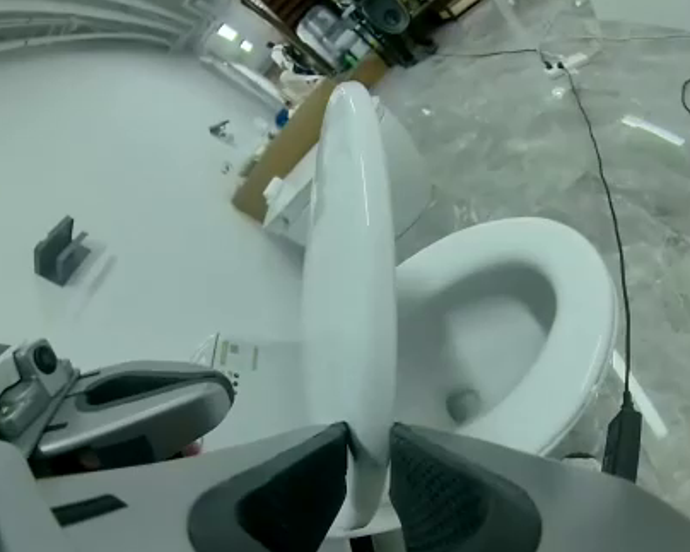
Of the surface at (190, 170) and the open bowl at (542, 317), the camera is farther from the surface at (190, 170).
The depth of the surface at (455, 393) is 51 cm.
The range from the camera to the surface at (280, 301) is 113 cm.
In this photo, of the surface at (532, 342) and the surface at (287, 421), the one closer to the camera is the surface at (532, 342).
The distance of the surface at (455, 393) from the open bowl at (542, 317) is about 27 cm.
